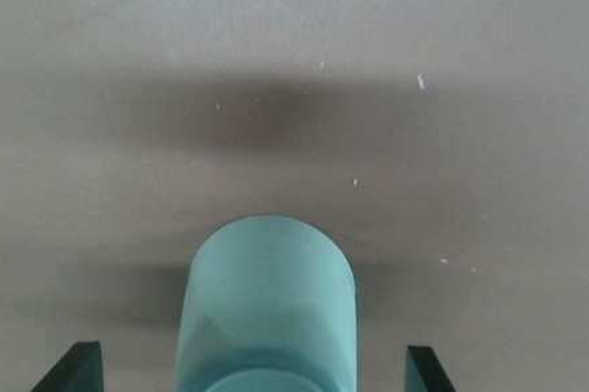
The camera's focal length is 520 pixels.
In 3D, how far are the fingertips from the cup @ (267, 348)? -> 0.025m
